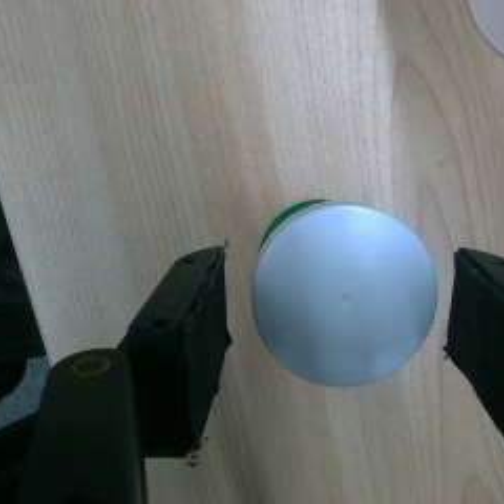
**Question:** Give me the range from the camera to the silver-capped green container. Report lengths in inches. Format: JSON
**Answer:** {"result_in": 3.7}

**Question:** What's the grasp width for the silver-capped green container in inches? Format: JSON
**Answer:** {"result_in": 1.5}

